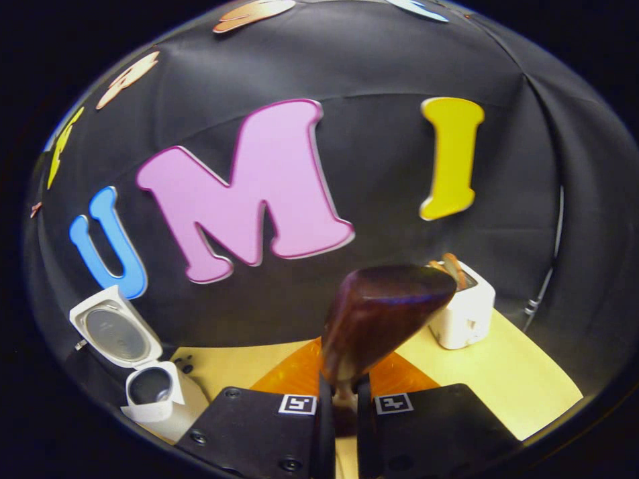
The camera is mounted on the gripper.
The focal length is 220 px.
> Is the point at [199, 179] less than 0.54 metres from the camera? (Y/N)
Y
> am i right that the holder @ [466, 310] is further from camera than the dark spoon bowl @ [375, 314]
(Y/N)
Y
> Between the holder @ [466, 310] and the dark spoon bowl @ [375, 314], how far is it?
Roughly 0.399 metres.
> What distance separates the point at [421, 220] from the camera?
Approximately 0.415 metres.
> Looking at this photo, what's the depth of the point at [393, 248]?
Roughly 0.435 metres.
